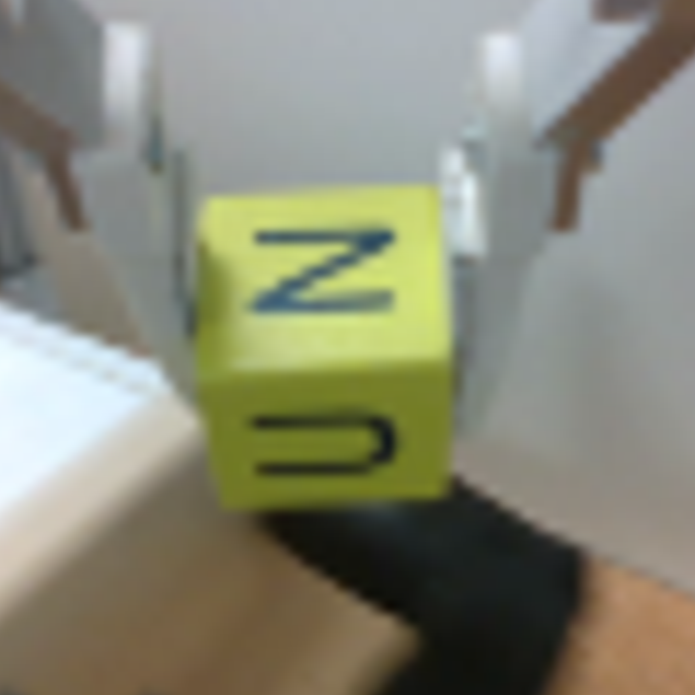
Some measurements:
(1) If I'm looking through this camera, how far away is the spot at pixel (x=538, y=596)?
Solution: approximately 247 mm
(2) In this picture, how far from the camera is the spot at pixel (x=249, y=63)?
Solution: approximately 443 mm
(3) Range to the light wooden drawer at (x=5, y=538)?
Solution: approximately 234 mm
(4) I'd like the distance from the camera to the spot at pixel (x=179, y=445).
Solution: approximately 258 mm
